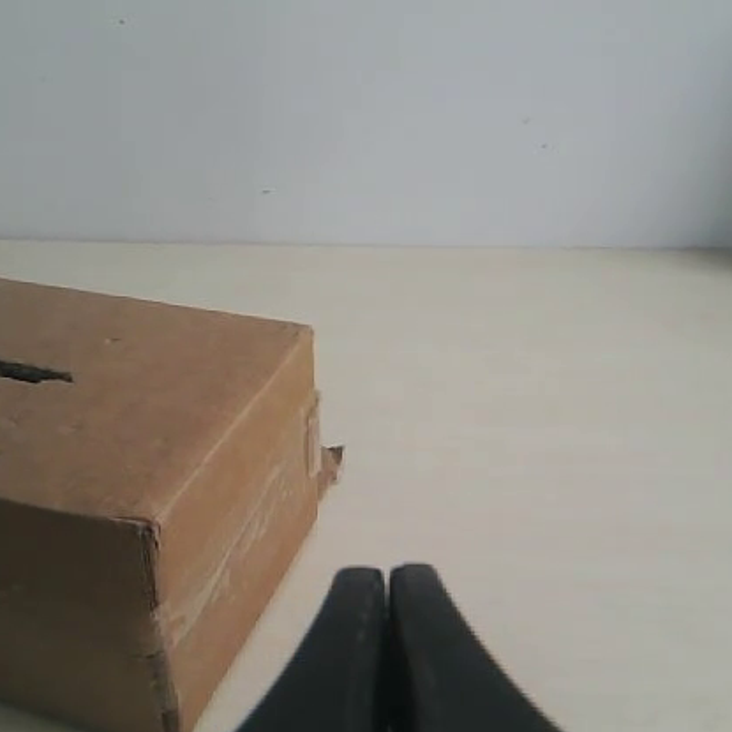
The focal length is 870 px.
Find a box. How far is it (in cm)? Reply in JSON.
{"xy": [59, 485], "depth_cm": 26.5}
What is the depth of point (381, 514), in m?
0.411
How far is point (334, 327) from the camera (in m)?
0.570
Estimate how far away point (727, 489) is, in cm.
42.6
